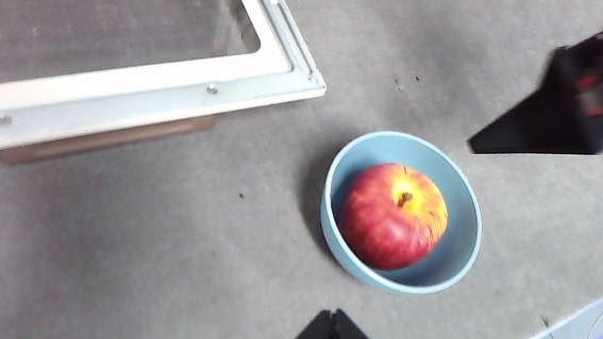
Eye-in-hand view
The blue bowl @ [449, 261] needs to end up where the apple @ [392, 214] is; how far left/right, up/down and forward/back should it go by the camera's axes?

43 mm left, then 33 mm up, then 21 mm back.

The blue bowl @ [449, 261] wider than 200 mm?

No.

